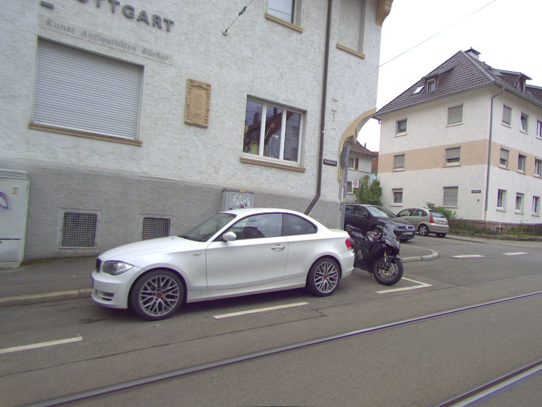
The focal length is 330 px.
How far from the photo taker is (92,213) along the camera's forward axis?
24.7 ft

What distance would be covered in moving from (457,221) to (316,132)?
14123 millimetres

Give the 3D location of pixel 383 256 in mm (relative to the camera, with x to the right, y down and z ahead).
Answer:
(2237, 1006, 6540)

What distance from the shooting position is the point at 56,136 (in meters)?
7.02

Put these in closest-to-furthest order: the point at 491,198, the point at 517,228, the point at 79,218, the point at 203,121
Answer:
the point at 79,218 → the point at 203,121 → the point at 517,228 → the point at 491,198

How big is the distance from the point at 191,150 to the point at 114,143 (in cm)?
174

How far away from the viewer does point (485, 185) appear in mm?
22347

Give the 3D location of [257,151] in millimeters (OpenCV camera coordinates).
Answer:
(-381, -1429, 9550)

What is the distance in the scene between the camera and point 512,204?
24.2m

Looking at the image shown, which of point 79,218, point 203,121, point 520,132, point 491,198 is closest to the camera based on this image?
point 79,218

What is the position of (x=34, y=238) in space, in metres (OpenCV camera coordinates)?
(-4.76, 0.68, 6.83)

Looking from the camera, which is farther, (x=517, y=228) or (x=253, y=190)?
(x=517, y=228)

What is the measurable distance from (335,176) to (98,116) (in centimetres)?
679

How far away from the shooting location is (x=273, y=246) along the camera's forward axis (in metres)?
5.10

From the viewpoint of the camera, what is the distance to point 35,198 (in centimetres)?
681

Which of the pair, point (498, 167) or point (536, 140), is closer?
point (498, 167)

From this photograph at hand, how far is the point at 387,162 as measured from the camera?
29191 millimetres

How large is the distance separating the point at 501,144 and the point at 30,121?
26847mm

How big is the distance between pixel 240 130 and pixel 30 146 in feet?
15.2

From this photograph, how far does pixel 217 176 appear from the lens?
8775 millimetres

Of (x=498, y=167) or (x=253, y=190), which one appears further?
(x=498, y=167)

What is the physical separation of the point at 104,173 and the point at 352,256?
5537 mm

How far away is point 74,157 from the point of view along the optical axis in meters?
7.20
